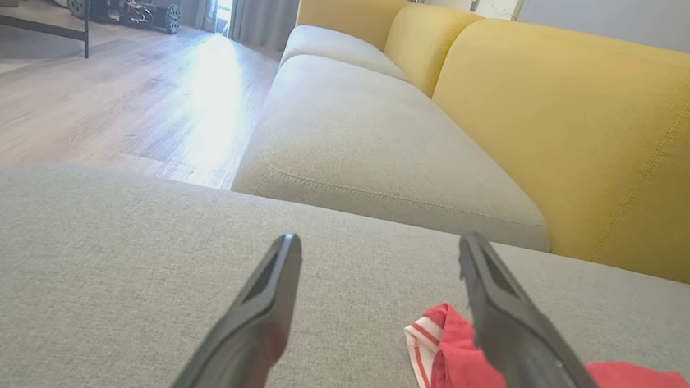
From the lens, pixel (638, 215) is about 62.9 cm away.
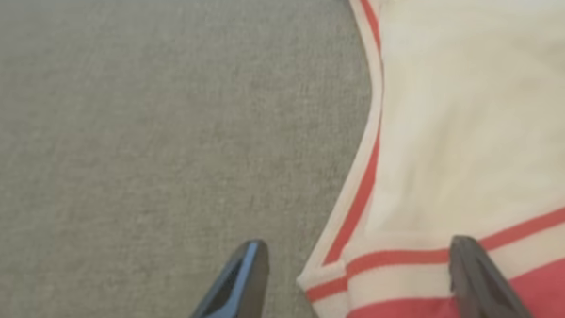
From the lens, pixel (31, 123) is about 18.6 cm away.
